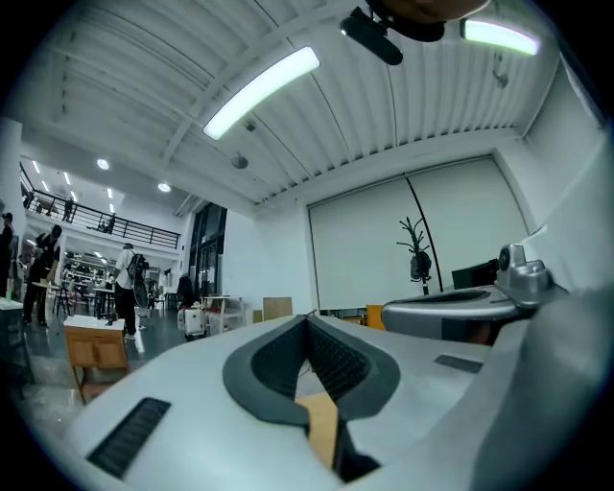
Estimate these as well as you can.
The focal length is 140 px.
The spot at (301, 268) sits 7.4 ft from the camera.
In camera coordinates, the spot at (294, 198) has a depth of 8.3 ft.
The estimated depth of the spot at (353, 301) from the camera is 6.4 ft.
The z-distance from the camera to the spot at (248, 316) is 8.4 ft.
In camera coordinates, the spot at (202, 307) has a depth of 8.3 ft.
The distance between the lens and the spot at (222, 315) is 6.7 ft.
